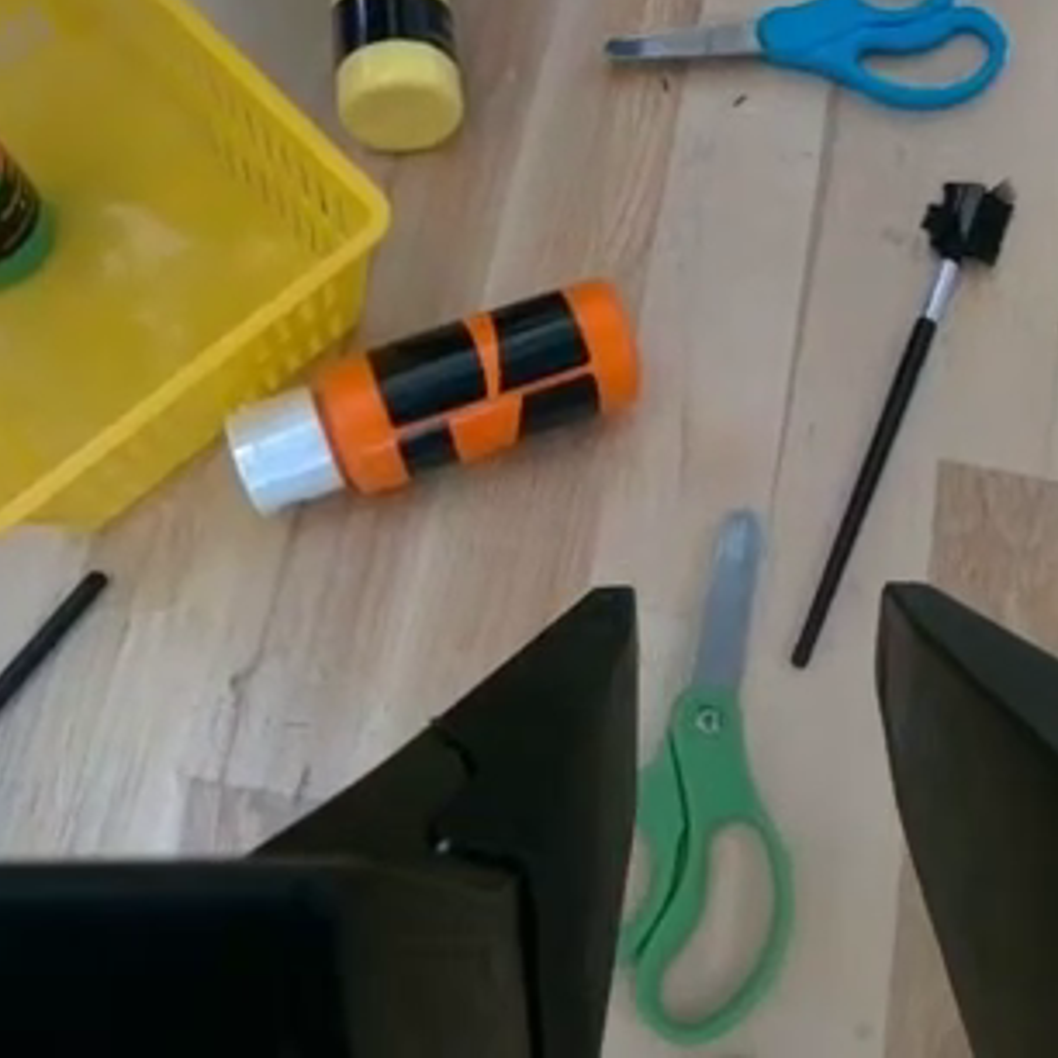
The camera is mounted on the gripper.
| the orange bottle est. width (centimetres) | 3.2 |
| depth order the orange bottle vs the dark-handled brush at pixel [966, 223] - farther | dark-handled brush |
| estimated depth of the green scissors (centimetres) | 26.8 |
